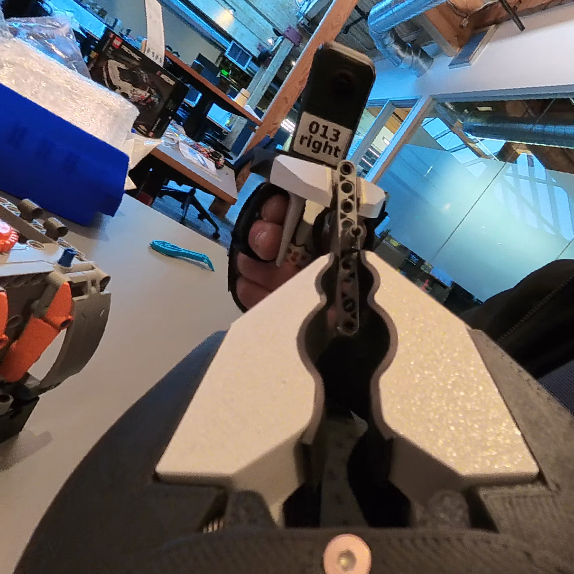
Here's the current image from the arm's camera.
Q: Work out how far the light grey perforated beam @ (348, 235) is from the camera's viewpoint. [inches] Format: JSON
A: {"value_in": 5.7}
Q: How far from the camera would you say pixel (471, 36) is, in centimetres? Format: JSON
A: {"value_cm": 374.9}
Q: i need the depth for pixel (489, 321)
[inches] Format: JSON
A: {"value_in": 14.9}
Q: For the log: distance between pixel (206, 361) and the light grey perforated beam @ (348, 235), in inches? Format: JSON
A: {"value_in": 3.1}
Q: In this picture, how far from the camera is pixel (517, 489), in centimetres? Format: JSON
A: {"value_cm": 5.5}
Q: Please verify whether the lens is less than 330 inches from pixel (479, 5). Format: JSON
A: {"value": true}
